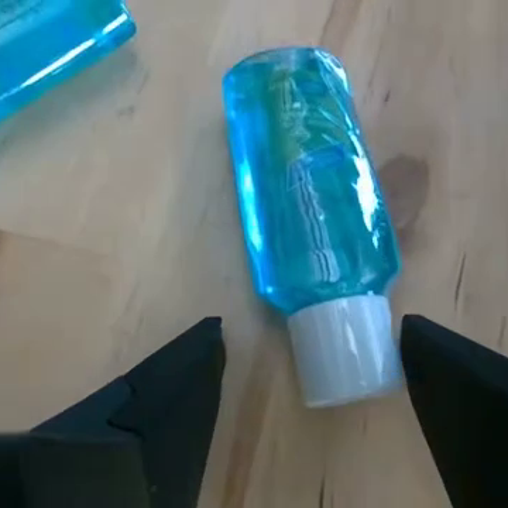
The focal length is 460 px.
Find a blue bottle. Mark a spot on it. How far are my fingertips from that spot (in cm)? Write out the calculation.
Where the fingertips would meet: pixel (319, 330), depth ≈ 10.9 cm
Blue bottle: pixel (315, 216), depth ≈ 10.3 cm
Ahead = object depth - fingertip depth = 10.3 - 10.9 = -0.6 cm
Right of the fingertips ≈ -0.1 cm
Down from the fingertips ≈ -2.7 cm
Straight-line distance = √(ahead² + right² + down²) = √((-0.6)² + (-0.1)² + (-2.7)²) = 2.8 cm
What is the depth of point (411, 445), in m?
0.10
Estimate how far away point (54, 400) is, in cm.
10.1
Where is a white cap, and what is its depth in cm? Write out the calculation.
Position in the image: (343, 345)
Edge pixels: (335, 299), (356, 400)
Size in pixels = √((356 - 335)² + (400 - 299)²) = 103 px
Real size ≈ 2.1 cm
Depth = focal length · real size / size in pixels = 460 · 2.1 / 103 = 9.4 cm
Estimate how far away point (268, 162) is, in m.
0.11
